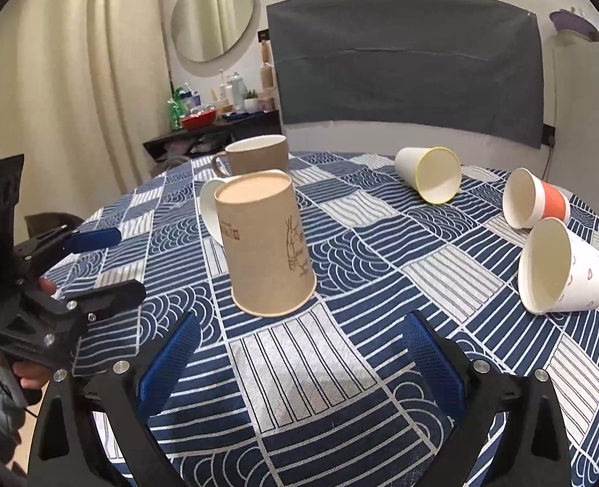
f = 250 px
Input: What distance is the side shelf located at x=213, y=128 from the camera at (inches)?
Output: roughly 35.8 in
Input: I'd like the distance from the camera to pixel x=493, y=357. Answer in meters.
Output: roughly 0.117 m
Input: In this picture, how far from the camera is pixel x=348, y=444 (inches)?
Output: roughly 3.8 in
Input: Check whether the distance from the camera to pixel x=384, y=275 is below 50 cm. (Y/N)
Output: Y
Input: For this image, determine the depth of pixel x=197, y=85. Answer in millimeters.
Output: roughly 1078 mm
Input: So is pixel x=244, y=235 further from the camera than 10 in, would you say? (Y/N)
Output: N
